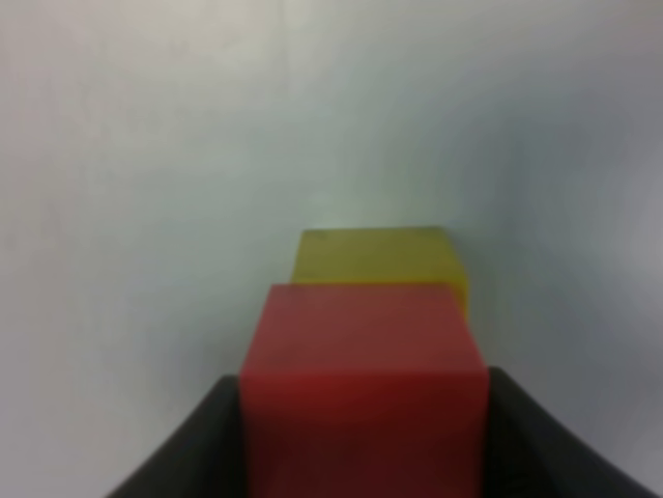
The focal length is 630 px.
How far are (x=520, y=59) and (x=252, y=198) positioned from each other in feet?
0.26

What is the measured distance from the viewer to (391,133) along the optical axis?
0.554 ft

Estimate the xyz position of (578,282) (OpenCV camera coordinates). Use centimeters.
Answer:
(6.9, 0.9, 18.0)

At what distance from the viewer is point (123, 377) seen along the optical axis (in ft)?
0.61

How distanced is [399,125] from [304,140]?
0.03 metres

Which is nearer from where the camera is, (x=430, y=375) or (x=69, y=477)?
(x=430, y=375)

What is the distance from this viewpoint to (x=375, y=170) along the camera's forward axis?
0.17 m

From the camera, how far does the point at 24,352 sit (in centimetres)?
18.1

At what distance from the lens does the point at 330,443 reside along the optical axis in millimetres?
116

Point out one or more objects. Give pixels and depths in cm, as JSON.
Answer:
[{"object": "yellow cube", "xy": [378, 260], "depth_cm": 15.9}]

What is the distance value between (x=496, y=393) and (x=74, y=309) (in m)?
0.12

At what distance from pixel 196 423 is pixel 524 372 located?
121mm

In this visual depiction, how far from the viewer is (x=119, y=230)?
17.6 cm

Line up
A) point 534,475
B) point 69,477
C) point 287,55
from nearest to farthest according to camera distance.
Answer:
point 534,475 < point 287,55 < point 69,477

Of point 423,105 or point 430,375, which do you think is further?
point 423,105

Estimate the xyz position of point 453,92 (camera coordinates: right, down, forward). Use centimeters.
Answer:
(3.1, -4.1, 16.7)

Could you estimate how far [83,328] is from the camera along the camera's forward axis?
180mm

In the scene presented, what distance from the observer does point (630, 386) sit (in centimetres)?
19.0
